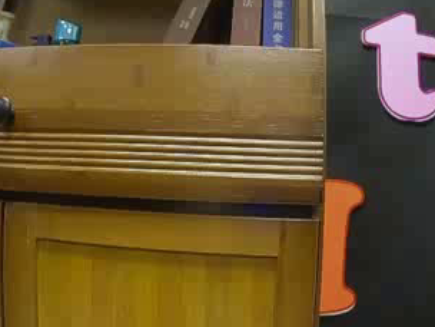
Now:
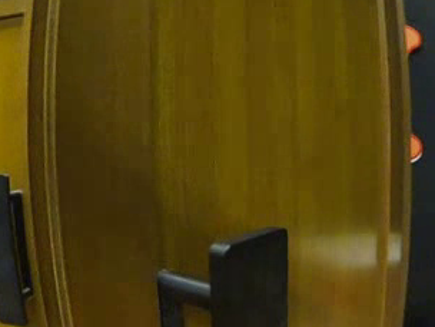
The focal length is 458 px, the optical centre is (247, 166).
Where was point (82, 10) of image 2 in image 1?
moved
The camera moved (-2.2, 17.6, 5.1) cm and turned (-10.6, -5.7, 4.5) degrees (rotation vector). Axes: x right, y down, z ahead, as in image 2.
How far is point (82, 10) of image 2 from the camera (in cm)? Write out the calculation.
In image 1: it moved, so can't triangulate
Depth by eye ≈ 13.9 cm
